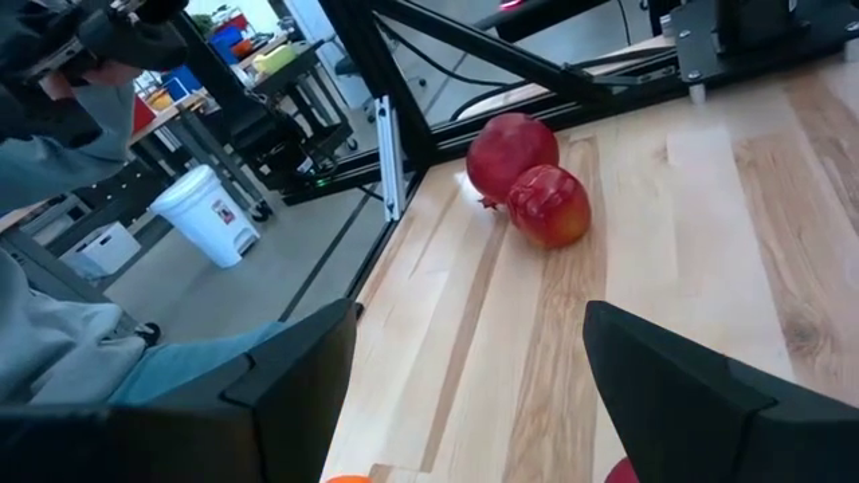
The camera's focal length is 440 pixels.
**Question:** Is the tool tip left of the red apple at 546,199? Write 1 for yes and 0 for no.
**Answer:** 1

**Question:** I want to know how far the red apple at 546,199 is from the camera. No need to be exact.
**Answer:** 32 centimetres.

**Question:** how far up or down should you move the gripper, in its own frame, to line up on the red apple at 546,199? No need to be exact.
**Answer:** Down by 3 centimetres.

